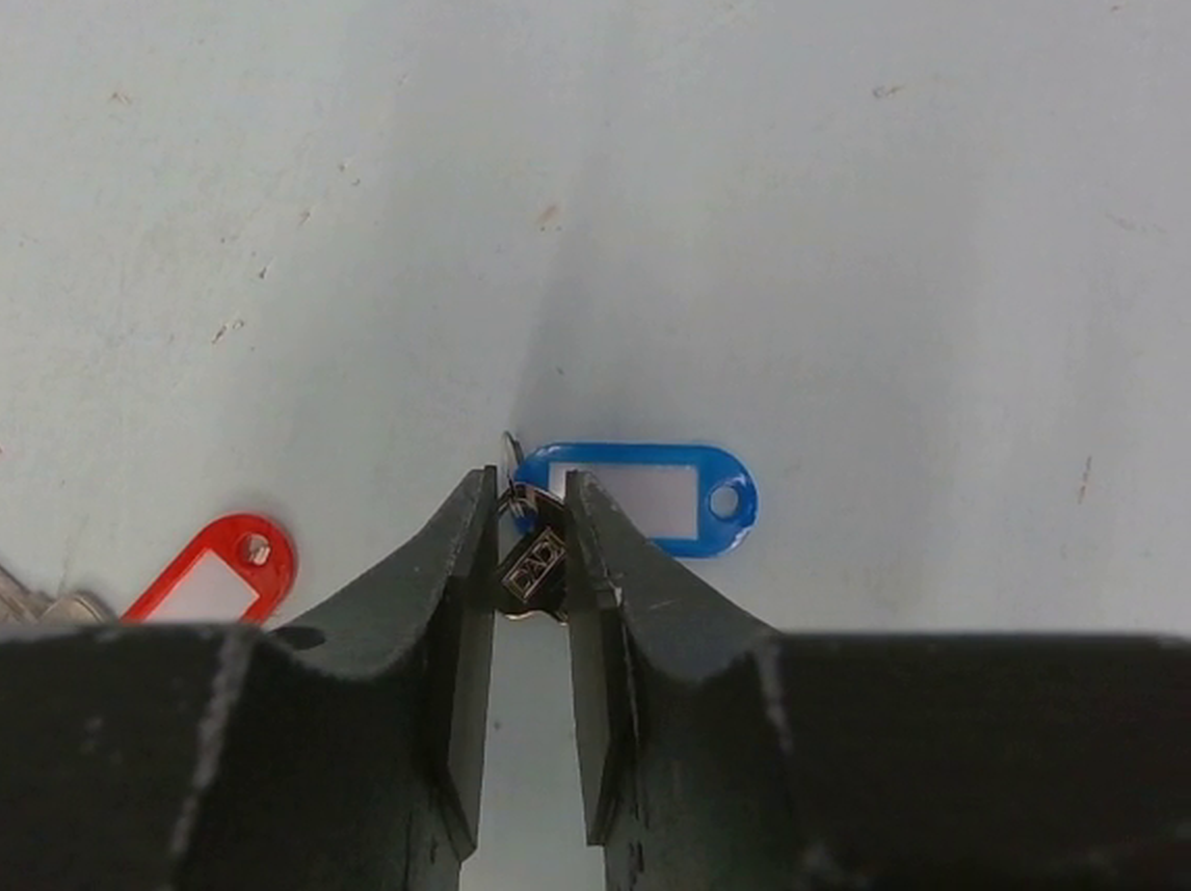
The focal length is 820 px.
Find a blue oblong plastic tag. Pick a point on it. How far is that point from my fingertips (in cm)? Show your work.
Where the fingertips would meet: at (528, 493), depth ≈ 14.9 cm
Blue oblong plastic tag: at (689, 497), depth ≈ 16.3 cm
Ahead = object depth − fingertip depth = 16.3 − 14.9 = 1.4 cm
Right of the fingertips ≈ 3.2 cm
Down from the fingertips ≈ 0.2 cm
Distance = √(ahead² + right² + down²) = √(1.4² + 3.2² + 0.2²) = 3.5 cm
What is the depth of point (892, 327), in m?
0.167
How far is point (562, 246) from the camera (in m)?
0.176
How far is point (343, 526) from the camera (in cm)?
16.8
